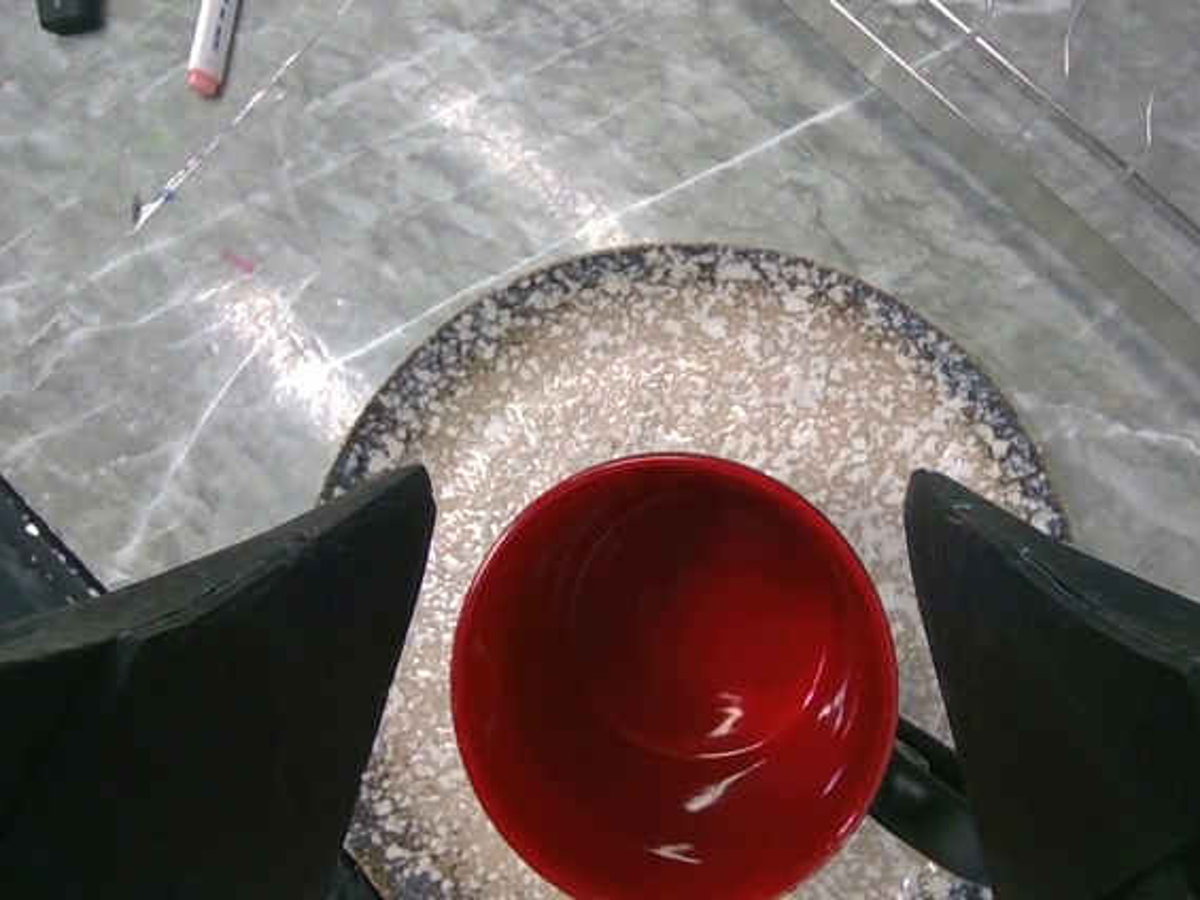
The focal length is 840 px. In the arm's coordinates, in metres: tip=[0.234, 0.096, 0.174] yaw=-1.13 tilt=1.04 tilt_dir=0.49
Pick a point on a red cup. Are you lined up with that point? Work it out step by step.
Red cup: pixel (674, 686)
Where the gripper would land, going straight down: (717, 505)
Gap right in the image ≈ -0.015 m
Gap up in the image ≈ -0.060 m
Image right, in the arm's axes = (cos(yaw), sin(yaw)) = (cos(-1.13), sin(-1.13)) = (0.427, -0.904)
Image up, in the arm's axes = (-sin(yaw), cos(yaw)) = (0.904, 0.427)
Move = gap right * image right + gap up * image up = -0.015 * (0.427, -0.904) + (-0.060) * (0.904, 0.427) = (-0.061, -0.012) m
Goal = tip + move = (0.234, 0.096) + (-0.061, -0.012) = (0.173, 0.084) m
Distance to move = sqrt((-0.061)^2 + (-0.012)^2) = 0.062 m
Lined up (within 0.02 m)? 0.062 >= 0.02, so no
